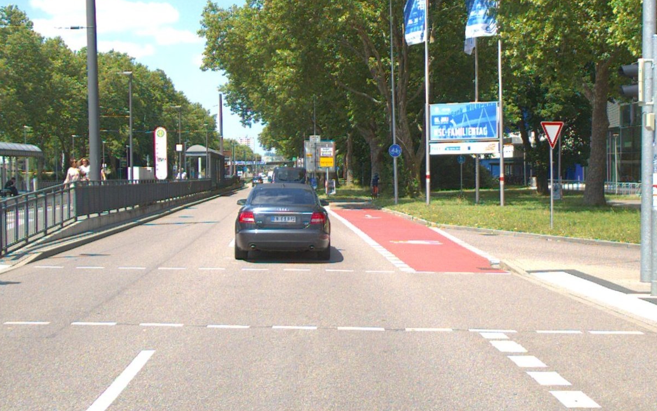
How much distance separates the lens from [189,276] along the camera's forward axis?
1385 cm

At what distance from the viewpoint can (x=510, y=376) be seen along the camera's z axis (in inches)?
278

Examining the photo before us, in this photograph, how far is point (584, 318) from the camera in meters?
10.1

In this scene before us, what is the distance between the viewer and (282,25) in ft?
138

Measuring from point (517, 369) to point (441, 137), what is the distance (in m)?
31.8

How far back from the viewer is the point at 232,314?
10.1 meters

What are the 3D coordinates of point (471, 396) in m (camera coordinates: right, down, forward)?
(1.03, 1.31, 6.39)

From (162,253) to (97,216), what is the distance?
6.91 metres

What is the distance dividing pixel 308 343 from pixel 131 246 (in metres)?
12.0

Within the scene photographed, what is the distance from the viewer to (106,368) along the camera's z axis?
7122 millimetres

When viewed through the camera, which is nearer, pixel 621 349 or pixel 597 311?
pixel 621 349

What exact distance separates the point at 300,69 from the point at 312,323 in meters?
39.0

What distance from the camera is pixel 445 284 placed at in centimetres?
1322

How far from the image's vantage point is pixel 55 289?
11.9 metres

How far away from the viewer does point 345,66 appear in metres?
58.7

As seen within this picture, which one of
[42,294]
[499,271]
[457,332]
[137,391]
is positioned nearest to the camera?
[137,391]

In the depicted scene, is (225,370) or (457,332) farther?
(457,332)

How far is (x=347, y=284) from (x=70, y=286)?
3899 millimetres

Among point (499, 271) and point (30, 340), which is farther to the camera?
point (499, 271)

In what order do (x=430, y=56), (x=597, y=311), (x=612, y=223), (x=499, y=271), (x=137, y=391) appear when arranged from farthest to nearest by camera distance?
1. (x=430, y=56)
2. (x=612, y=223)
3. (x=499, y=271)
4. (x=597, y=311)
5. (x=137, y=391)

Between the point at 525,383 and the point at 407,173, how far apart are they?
141ft

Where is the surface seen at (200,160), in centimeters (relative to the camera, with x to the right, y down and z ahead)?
(-939, -319, 6538)

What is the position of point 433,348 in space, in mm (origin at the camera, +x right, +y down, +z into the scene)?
(973, 1263, 8218)
